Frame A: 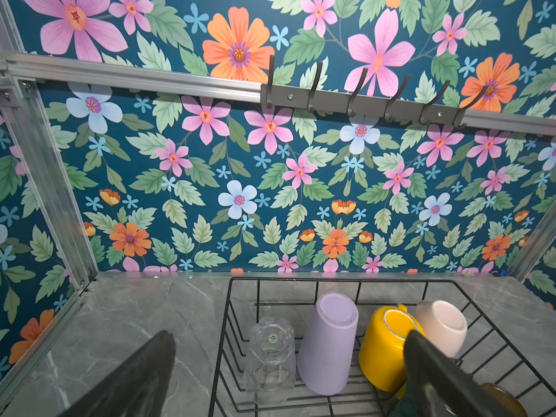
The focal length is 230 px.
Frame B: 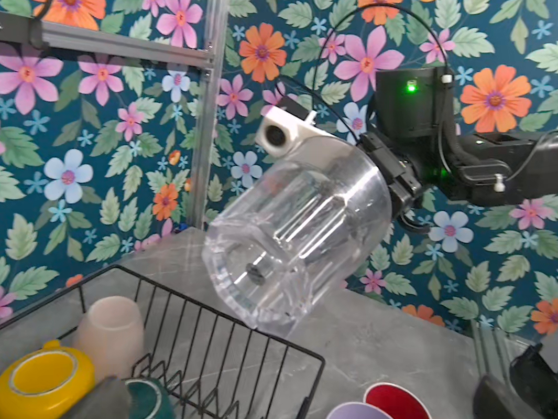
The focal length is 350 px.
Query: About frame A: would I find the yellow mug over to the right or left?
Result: right
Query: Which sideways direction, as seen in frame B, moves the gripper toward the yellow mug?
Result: left
